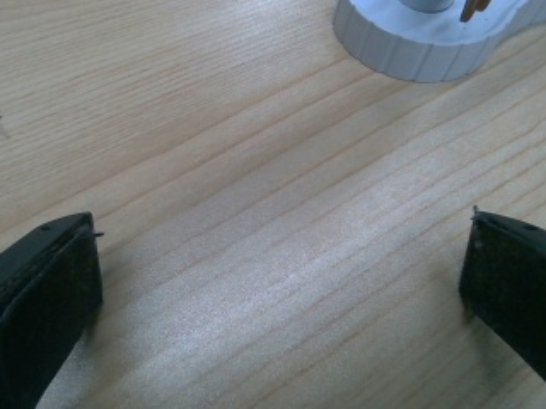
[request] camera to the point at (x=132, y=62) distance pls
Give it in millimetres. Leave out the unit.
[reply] 128
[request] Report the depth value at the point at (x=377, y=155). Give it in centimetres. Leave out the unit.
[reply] 11.7
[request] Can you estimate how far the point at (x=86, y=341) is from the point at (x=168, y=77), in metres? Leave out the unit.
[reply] 0.088
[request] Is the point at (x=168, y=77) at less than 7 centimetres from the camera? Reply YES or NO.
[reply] NO
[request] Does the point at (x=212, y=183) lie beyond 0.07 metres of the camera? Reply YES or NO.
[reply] YES
